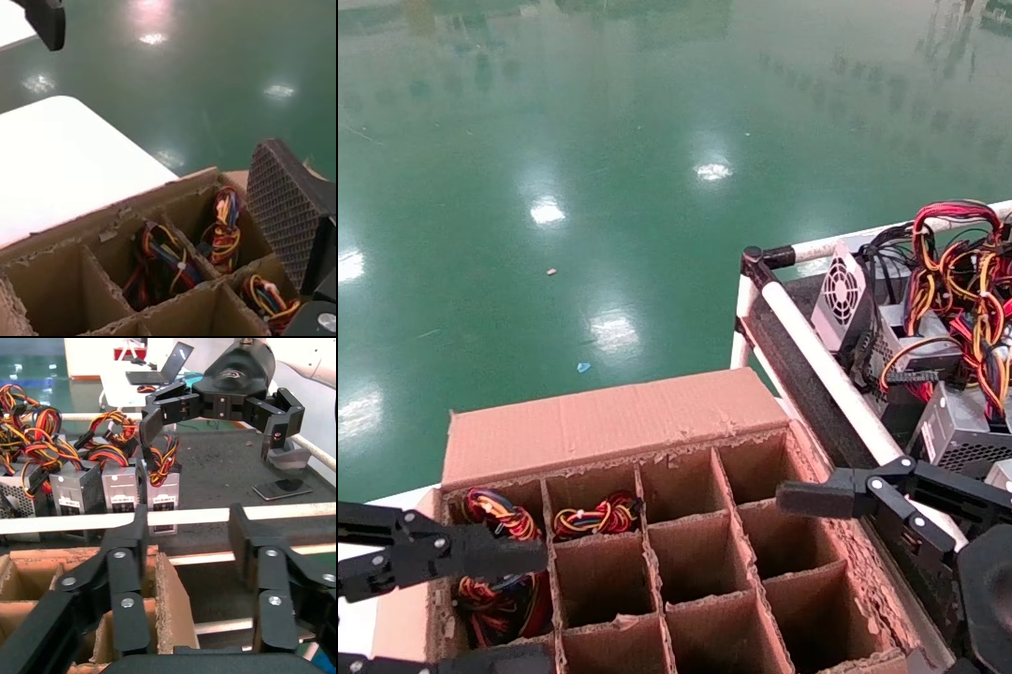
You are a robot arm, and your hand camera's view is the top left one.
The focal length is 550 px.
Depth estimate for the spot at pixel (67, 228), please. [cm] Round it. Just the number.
50
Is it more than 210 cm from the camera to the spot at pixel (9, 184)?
Nope
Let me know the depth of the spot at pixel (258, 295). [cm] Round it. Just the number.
48
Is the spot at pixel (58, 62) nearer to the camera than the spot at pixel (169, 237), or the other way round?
spot at pixel (169, 237)
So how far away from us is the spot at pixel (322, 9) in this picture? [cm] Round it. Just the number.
331
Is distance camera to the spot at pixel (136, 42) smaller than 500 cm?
Yep
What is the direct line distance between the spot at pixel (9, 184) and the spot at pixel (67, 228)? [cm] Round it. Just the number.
50
